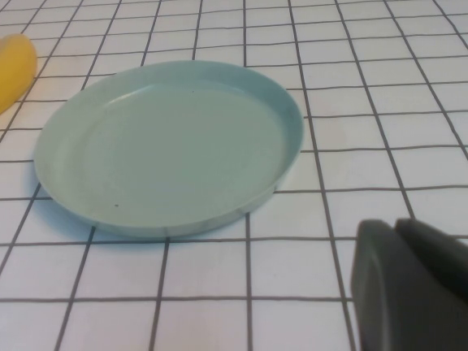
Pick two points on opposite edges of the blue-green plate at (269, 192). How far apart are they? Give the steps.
Real size ≈ 18.7 cm
Edge pixels: (37, 173), (303, 126)
Size in pixels = sqrt((303 - 37)^2 + (173 - 126)^2) = 270 px
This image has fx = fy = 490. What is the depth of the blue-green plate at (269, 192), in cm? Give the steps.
Distance from the camera = focal length * real size / size in pixels = 490 * 18.7 / 270 = 33.9 cm
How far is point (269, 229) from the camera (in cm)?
30.2
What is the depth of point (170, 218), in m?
0.312
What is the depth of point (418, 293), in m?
0.084
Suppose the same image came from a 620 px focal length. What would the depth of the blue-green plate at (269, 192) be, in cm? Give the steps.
Distance from the camera = focal length * real size / size in pixels = 620 * 18.7 / 270 = 42.9 cm
